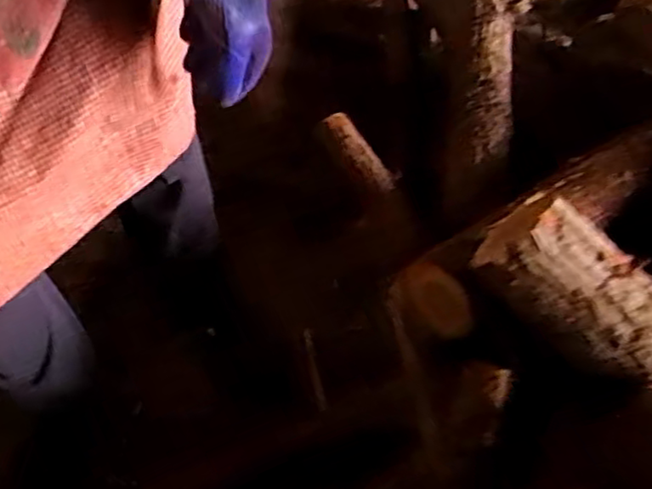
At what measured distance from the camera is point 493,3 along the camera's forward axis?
1205 millimetres

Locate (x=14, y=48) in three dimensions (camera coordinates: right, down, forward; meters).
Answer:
(-0.262, -0.165, 0.535)

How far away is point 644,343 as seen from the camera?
701 mm

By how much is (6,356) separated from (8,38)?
0.374 m

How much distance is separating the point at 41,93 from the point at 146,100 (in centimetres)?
10.9

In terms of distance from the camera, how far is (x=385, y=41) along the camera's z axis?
1514mm

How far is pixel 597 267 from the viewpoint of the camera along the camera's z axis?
2.268 feet

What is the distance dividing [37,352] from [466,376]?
19.52 inches

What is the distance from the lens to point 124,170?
707 millimetres

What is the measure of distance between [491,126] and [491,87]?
8.2 cm

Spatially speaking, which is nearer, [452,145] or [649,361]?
[649,361]

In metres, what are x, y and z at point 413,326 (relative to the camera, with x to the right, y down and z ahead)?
(0.104, 0.100, 0.835)

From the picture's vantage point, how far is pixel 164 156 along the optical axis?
742 millimetres

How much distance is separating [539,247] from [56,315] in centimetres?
55.1

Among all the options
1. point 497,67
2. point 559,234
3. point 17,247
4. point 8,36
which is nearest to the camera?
point 8,36

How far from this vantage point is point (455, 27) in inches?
53.47

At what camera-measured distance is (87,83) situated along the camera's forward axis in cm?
57.1

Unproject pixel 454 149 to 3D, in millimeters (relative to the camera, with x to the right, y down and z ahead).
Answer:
(220, -167, 1203)

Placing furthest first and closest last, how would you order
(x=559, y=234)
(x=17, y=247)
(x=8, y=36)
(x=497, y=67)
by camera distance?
(x=497, y=67)
(x=559, y=234)
(x=17, y=247)
(x=8, y=36)

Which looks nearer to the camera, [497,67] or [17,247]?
[17,247]

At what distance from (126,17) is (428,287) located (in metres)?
0.469

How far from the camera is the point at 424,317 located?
0.836 metres

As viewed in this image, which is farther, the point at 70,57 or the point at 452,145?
the point at 452,145
